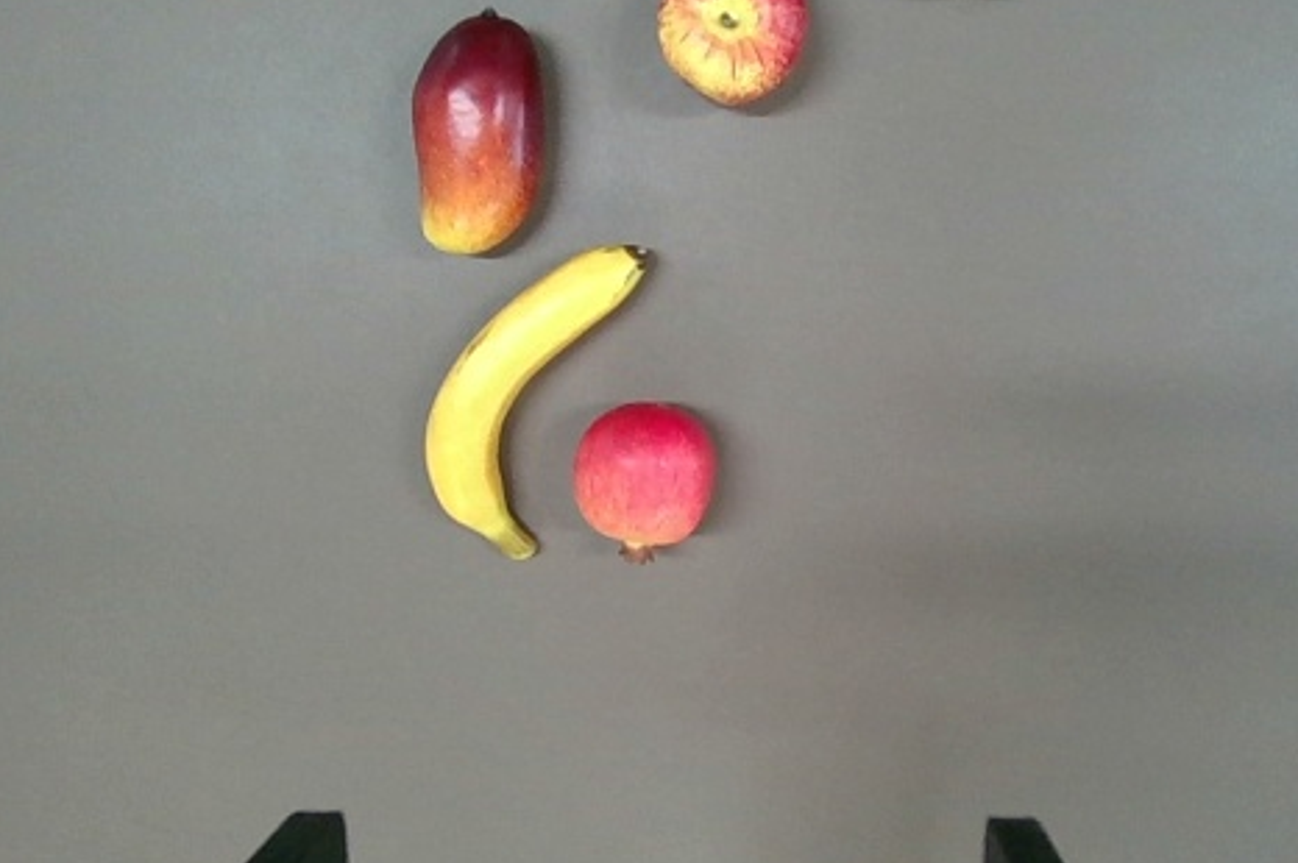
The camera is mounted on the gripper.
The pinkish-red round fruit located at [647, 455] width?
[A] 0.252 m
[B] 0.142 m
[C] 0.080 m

C

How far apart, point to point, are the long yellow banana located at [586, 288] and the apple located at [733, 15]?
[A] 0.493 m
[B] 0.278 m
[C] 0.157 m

C

